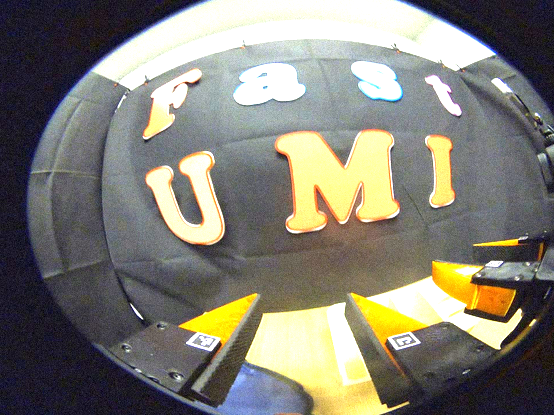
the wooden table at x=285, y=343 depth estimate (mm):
385
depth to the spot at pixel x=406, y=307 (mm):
337
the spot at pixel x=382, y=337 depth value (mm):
65
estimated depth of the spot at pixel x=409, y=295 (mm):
341
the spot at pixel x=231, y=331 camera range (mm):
85
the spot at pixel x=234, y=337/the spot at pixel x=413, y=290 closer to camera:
spot at pixel x=234, y=337
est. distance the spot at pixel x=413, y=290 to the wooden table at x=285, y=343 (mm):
392
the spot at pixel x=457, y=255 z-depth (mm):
428
